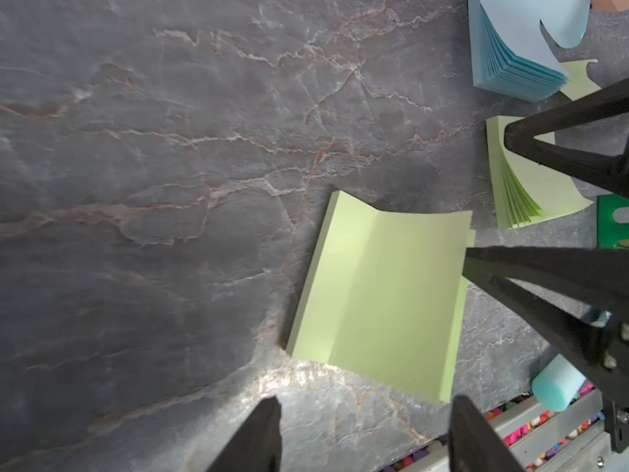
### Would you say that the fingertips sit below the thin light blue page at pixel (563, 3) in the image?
Yep

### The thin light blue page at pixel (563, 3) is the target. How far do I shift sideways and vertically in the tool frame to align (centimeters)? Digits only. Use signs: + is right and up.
(19.3, 12.6)

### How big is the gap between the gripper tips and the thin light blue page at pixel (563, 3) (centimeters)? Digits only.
38.0

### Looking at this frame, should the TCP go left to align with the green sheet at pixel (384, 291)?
Nope

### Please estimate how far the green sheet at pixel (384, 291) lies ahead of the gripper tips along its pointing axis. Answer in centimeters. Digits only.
6.2

